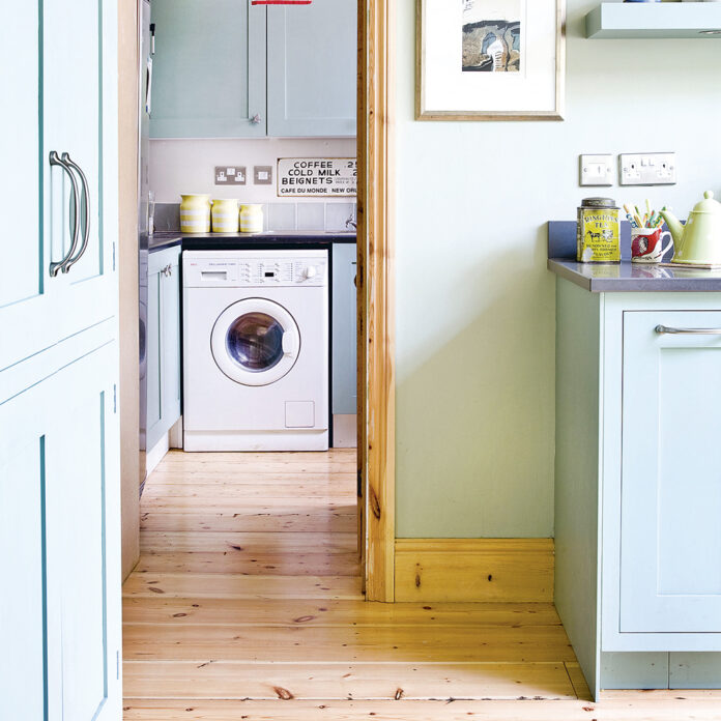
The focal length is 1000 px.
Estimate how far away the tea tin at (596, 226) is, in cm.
256.2
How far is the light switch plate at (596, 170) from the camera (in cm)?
270.1
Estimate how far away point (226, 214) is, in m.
4.949
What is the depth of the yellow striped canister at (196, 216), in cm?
491.4
